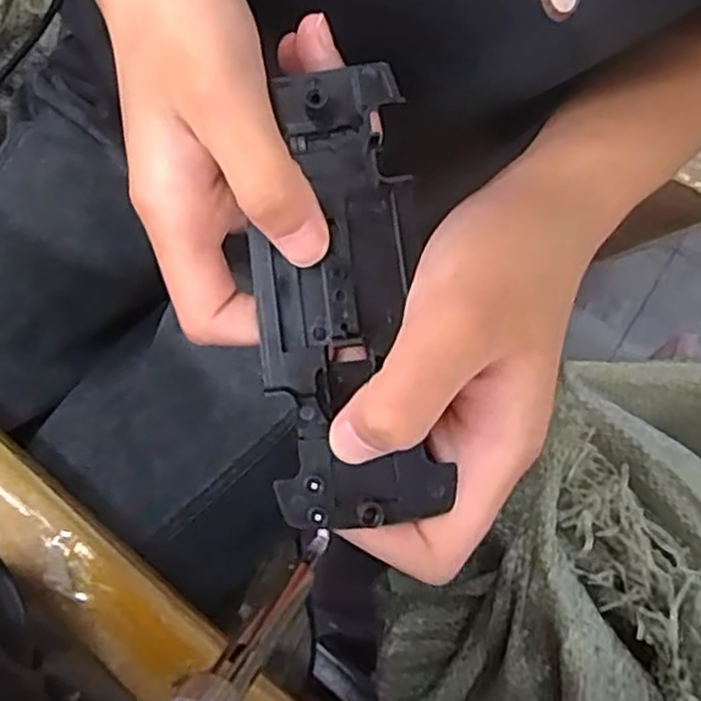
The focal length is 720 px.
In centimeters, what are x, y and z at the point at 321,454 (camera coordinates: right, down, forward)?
(-1.0, 2.7, 19.6)

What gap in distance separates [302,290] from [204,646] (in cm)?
9.5

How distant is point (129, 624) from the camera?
0.580ft

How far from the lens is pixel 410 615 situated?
44.9cm

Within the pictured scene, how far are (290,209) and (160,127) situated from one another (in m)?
0.041

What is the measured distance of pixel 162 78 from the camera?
6.95 inches

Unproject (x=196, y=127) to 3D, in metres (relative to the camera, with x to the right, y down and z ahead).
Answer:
(-0.042, -0.059, 0.181)

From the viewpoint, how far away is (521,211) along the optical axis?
0.196 meters

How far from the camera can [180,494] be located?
341mm

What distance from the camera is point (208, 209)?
193mm

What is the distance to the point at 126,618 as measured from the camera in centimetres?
17.7

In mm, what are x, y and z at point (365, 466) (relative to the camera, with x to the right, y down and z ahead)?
(2, 30, 196)

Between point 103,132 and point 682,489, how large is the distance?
1.256 ft

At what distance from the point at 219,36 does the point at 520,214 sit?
9.3 centimetres

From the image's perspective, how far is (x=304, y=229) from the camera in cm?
19.3

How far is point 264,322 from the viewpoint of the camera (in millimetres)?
201

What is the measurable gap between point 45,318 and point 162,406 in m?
0.087
